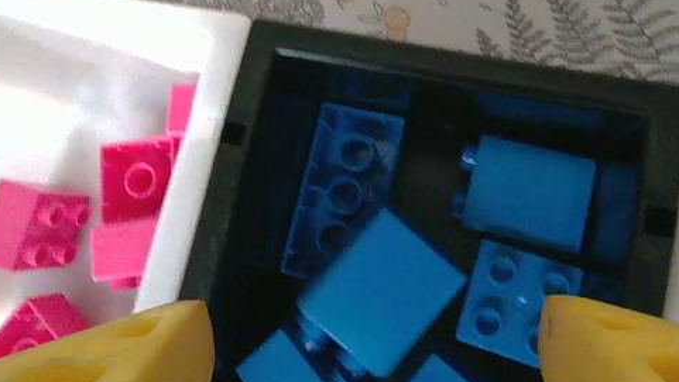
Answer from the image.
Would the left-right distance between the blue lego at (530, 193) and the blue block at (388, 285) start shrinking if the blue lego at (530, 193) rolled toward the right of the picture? no
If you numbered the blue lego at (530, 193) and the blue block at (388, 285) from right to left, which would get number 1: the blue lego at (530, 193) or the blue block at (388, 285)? the blue lego
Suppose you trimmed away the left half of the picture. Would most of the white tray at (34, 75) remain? no
